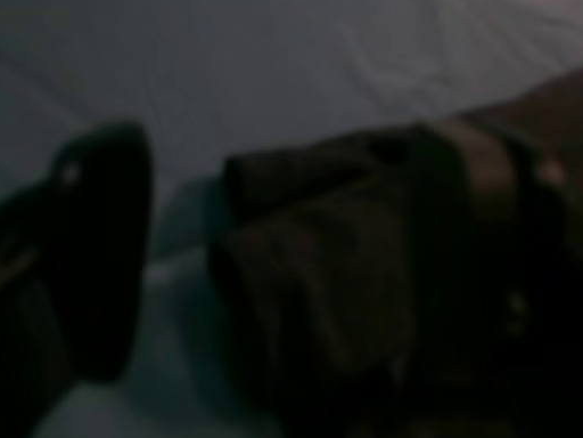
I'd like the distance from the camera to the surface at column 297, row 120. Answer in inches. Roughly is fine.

9 inches.

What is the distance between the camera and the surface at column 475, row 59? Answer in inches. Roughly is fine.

12 inches.

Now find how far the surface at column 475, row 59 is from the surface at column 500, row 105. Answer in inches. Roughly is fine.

1 inch.

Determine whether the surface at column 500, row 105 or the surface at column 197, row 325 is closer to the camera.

The surface at column 197, row 325.

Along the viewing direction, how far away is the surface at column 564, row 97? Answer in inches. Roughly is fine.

13 inches.

